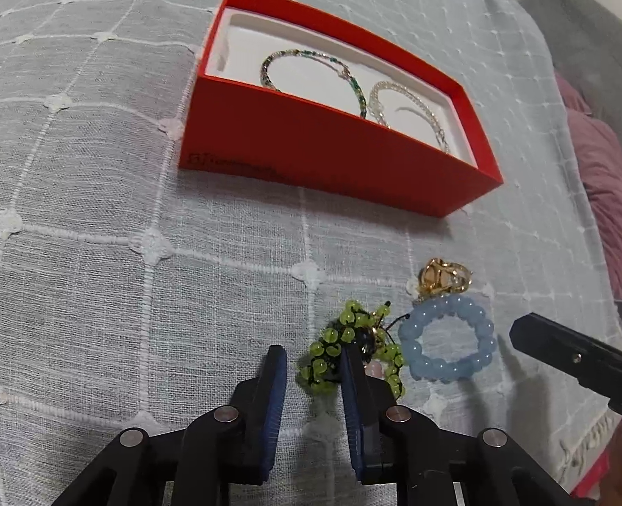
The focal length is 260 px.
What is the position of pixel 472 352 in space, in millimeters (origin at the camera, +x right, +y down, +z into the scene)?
(104, 63, 175)

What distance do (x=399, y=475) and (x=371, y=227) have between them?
13.4 centimetres

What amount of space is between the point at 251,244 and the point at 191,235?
0.03 meters

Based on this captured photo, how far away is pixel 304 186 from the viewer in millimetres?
163

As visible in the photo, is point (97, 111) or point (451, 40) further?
point (451, 40)

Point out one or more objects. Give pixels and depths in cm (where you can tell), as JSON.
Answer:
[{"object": "purple cushion", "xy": [614, 203]}, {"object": "clear bead bracelet", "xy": [410, 110]}, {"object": "pale blue bead bracelet", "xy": [448, 339]}, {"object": "dark green bead bracelet", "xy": [313, 74]}, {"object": "red box", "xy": [334, 152], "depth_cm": 13.9}]

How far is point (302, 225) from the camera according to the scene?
0.15 m

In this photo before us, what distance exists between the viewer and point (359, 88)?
16.0 centimetres

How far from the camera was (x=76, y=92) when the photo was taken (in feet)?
0.38

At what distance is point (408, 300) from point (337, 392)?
69mm

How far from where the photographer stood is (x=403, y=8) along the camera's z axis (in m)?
0.43

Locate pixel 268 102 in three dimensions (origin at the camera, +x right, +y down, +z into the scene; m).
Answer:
(-0.016, -0.056, 0.106)

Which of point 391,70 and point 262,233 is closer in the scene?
point 262,233

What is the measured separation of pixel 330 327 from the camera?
5.46 inches

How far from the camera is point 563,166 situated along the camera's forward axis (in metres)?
0.45

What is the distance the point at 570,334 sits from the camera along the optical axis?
109mm

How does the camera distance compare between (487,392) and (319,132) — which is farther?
(487,392)

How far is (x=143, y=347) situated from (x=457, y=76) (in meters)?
0.49
